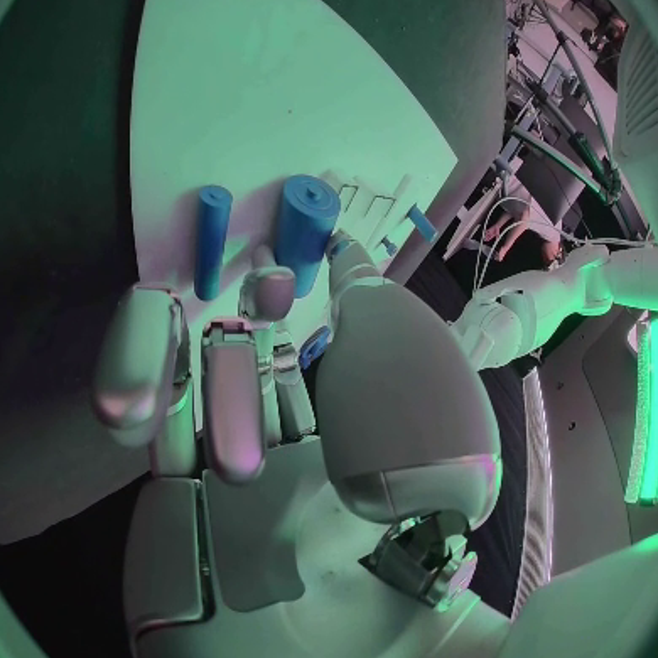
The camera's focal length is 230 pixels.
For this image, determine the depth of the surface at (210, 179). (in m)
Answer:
Approx. 0.078 m.
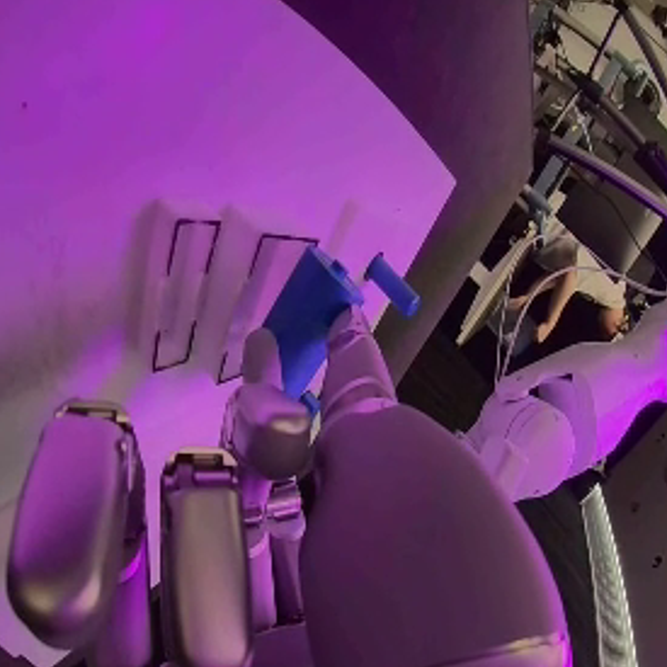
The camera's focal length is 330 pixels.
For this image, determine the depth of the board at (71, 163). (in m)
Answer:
Approx. 0.069 m.
